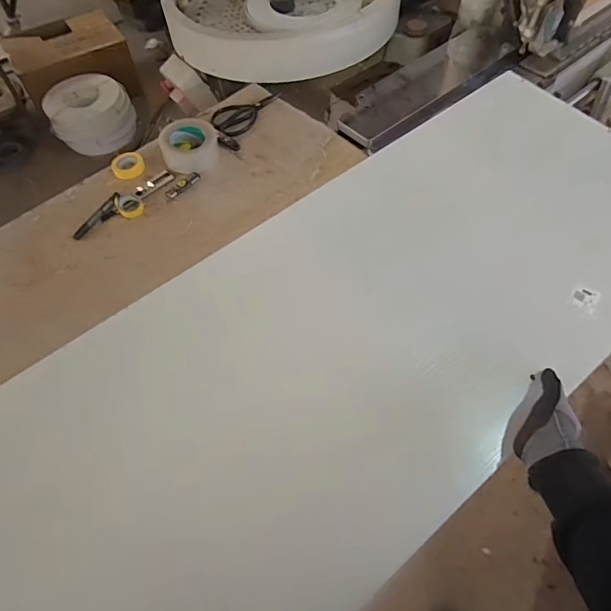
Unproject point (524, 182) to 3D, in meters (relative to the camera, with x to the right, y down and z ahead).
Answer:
(0.402, -0.226, 0.794)

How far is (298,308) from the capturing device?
69.1 cm

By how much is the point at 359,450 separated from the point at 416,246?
349mm

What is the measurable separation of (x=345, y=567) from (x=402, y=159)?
666mm

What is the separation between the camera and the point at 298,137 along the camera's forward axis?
3.096 ft

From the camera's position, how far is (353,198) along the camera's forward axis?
712mm

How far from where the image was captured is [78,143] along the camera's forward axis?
89.23 inches

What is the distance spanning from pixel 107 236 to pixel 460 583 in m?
1.439

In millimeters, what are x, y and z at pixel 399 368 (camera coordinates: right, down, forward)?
(153, 103, 689)

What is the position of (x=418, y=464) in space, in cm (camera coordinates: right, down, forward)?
(17.6, 24.9, 65.7)

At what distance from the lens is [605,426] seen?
1.617 meters

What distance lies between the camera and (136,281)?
2.582ft

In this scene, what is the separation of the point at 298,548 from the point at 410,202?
1.890 feet

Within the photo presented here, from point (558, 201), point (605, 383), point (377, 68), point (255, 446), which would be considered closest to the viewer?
point (255, 446)

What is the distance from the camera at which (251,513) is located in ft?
1.889

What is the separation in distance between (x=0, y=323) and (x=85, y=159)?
2.033m

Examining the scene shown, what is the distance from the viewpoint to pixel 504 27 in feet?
3.846

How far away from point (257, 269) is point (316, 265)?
98 mm

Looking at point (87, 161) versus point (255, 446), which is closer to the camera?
point (255, 446)

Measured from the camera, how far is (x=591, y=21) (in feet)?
3.344

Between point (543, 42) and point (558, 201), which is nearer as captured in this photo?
point (558, 201)

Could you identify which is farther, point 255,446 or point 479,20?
point 479,20

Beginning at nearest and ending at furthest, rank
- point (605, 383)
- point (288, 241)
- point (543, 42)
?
point (288, 241), point (543, 42), point (605, 383)
